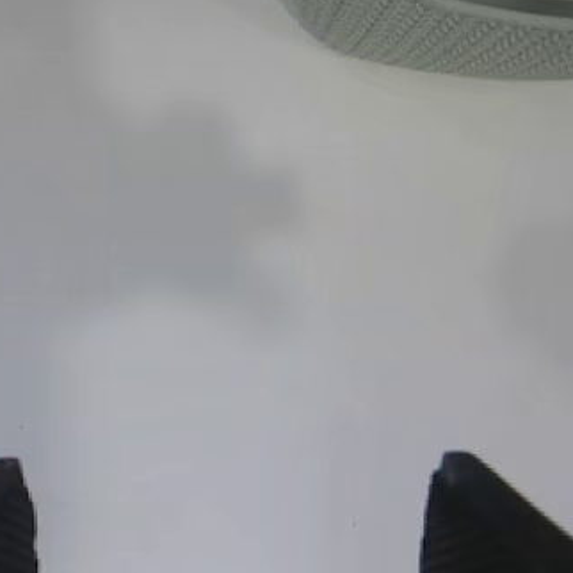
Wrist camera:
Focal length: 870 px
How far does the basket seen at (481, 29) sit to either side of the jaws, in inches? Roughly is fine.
3 in to the right
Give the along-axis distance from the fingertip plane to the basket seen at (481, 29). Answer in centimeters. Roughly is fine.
16 cm
